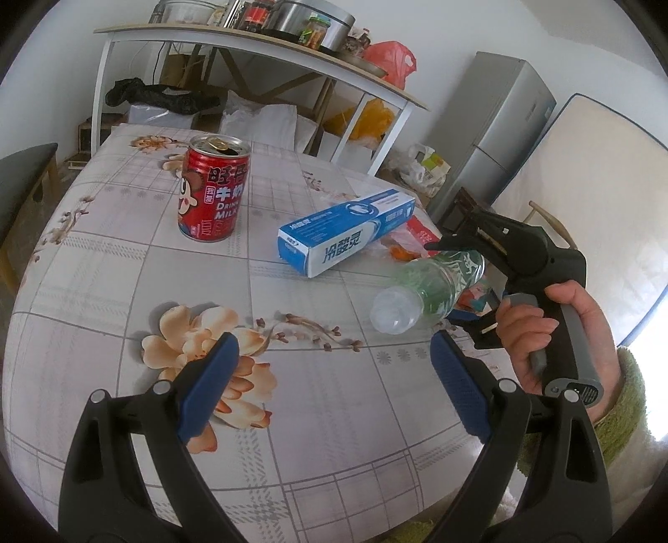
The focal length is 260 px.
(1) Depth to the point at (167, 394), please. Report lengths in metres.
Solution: about 0.062 metres
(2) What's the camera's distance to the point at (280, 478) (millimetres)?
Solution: about 113 millimetres
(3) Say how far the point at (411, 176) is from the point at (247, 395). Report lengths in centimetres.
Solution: about 161.4 centimetres
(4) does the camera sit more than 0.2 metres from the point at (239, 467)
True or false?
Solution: false
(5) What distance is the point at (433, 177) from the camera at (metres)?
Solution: about 1.757 metres
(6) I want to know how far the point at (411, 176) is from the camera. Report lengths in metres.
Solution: about 1.519 metres
